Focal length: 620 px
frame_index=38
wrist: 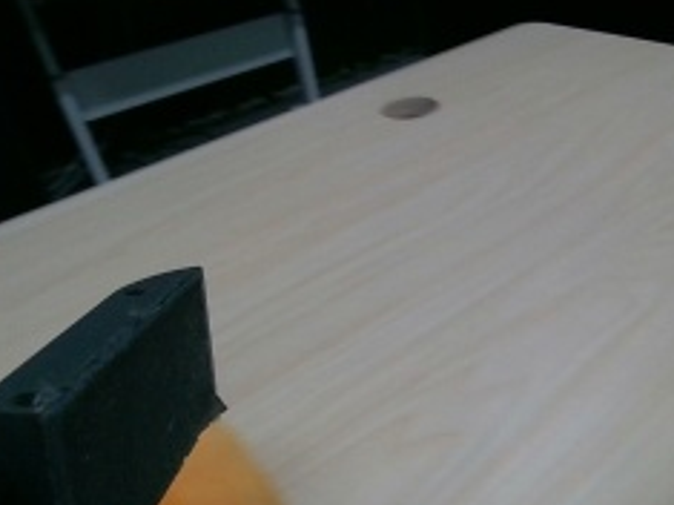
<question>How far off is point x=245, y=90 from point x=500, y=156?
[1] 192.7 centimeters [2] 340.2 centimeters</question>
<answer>[1] 192.7 centimeters</answer>
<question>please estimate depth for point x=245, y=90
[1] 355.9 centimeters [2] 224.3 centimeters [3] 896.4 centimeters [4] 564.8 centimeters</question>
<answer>[2] 224.3 centimeters</answer>
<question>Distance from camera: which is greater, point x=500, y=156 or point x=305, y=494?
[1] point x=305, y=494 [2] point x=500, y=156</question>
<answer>[2] point x=500, y=156</answer>
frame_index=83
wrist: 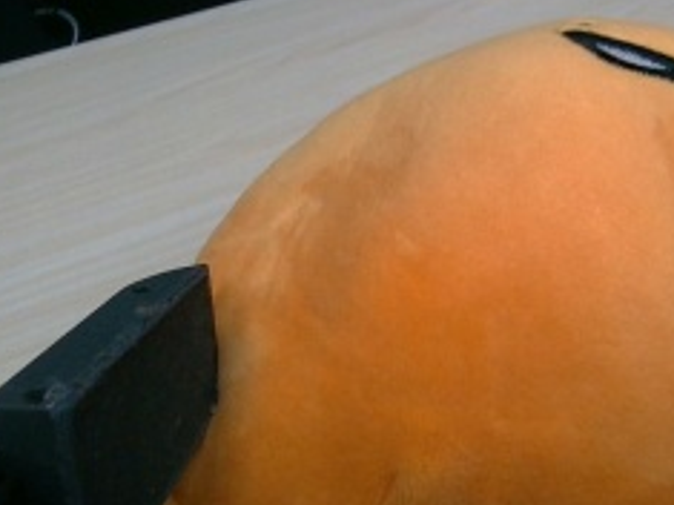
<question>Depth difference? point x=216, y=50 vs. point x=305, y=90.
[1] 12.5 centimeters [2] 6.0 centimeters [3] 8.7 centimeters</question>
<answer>[2] 6.0 centimeters</answer>
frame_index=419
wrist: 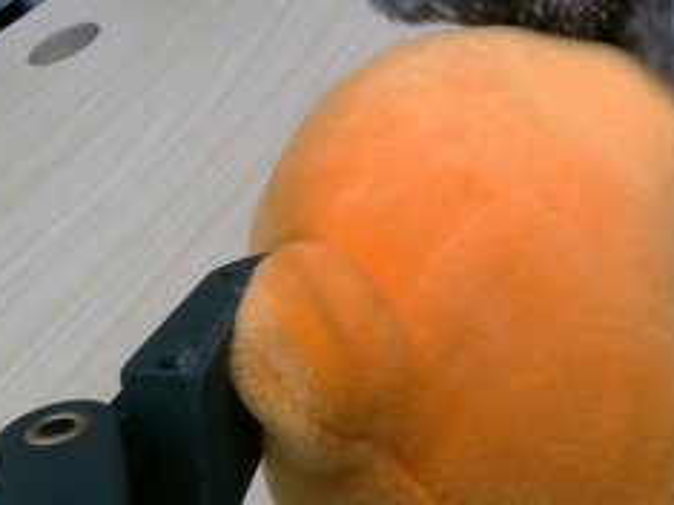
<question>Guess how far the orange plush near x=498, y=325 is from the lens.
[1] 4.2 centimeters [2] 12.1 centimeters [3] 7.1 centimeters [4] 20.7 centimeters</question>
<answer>[3] 7.1 centimeters</answer>
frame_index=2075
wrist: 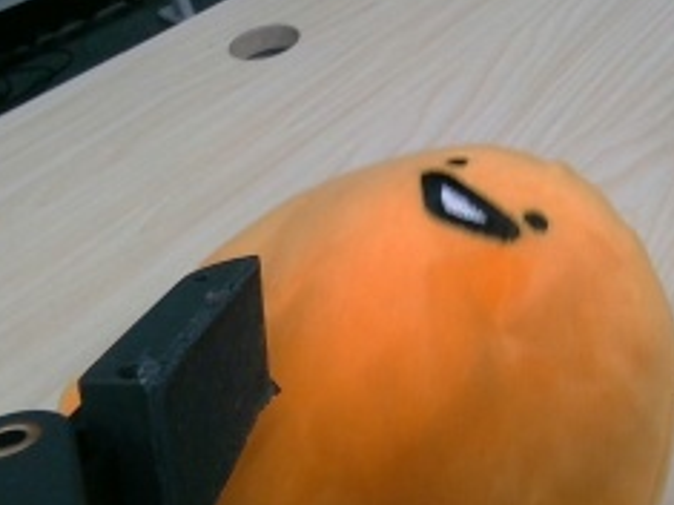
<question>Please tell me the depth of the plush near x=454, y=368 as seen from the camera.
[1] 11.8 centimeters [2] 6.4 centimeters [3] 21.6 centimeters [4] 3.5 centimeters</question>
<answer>[1] 11.8 centimeters</answer>
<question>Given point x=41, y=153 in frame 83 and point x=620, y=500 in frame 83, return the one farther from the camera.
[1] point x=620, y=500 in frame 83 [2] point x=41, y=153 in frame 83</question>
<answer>[2] point x=41, y=153 in frame 83</answer>
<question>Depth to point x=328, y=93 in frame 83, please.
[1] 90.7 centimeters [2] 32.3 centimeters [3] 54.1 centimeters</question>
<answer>[2] 32.3 centimeters</answer>
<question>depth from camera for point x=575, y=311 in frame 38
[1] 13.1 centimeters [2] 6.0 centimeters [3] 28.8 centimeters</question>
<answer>[3] 28.8 centimeters</answer>
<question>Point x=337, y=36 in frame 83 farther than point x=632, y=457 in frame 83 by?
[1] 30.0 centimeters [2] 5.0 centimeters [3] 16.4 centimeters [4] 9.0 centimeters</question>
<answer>[1] 30.0 centimeters</answer>
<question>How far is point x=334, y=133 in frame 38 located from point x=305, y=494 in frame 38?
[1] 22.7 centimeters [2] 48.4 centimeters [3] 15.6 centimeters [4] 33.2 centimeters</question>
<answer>[4] 33.2 centimeters</answer>
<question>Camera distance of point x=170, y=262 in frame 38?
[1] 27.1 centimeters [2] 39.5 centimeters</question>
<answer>[2] 39.5 centimeters</answer>
